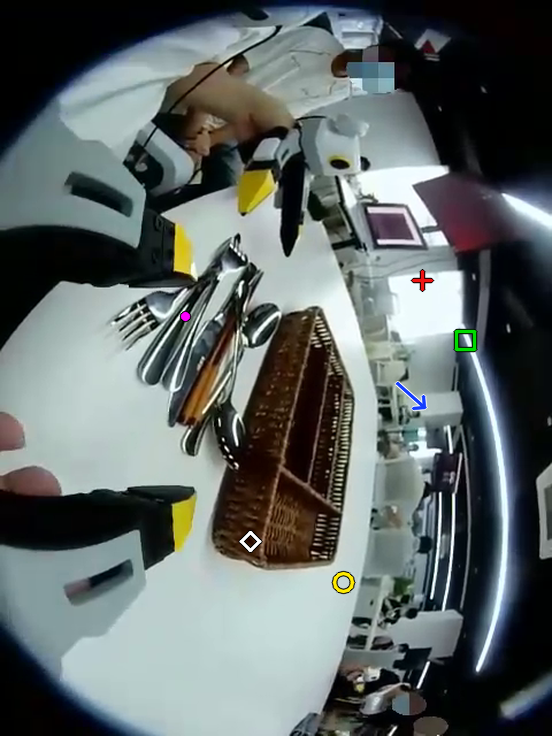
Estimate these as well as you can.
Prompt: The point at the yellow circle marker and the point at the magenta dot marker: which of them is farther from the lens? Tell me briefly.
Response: It's the point at the yellow circle marker.

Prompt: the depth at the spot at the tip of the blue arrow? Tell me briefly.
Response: Around 4.87 meters.

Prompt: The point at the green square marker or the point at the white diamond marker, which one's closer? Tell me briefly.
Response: The point at the white diamond marker is nearer.

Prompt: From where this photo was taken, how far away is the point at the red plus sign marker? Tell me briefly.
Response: 3.56 meters.

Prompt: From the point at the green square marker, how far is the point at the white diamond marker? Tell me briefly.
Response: roughly 5.35 meters

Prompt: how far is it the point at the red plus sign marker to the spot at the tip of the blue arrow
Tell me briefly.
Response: roughly 2.77 meters

